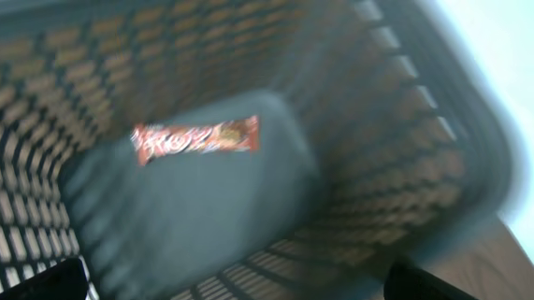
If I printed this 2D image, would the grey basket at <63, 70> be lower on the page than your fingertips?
no
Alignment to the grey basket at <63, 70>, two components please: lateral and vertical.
left by 15.1 cm; up by 3.4 cm
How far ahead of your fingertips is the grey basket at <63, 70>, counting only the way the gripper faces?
20.2 cm
